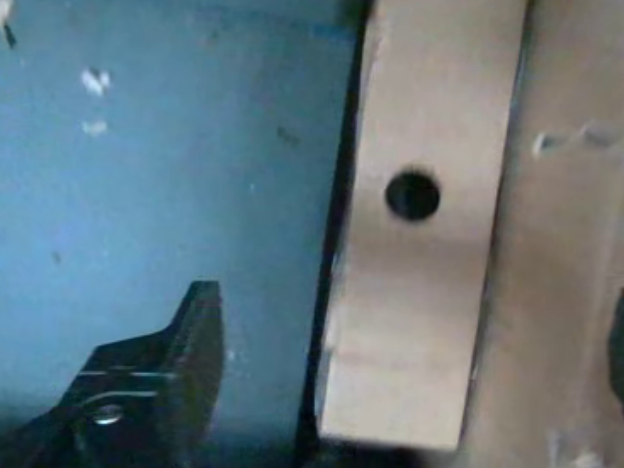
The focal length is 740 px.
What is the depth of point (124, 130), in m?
0.302
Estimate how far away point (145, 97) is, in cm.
30.0
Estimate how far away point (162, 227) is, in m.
0.313
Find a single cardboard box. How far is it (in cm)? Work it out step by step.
Position in the image: (420, 201)
Edges: (354, 179), (495, 198)
Apparent size = √((495 - 354)² + (198 - 179)²) = 142 px
True size ≈ 5.1 cm
Distance = focal length · true size / apparent size = 740 · 5.1 / 142 = 26.6 cm
